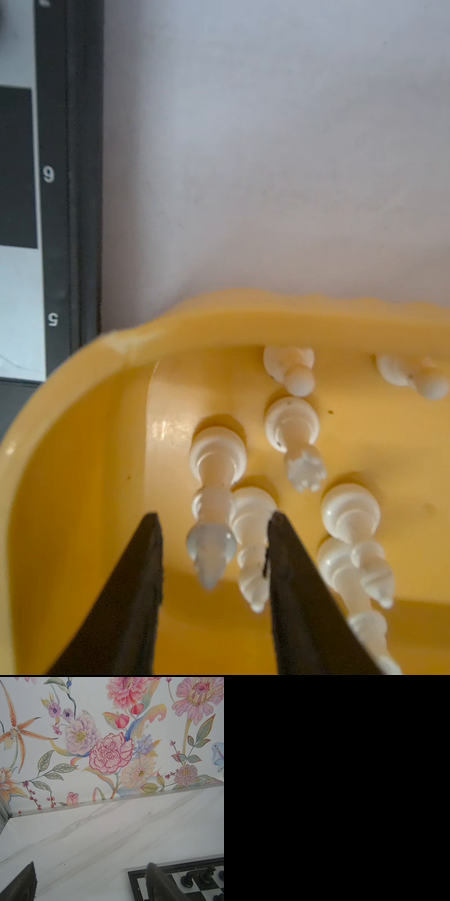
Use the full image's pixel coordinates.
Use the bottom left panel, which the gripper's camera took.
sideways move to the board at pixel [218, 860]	0.272m right
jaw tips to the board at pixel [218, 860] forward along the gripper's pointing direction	0.141m
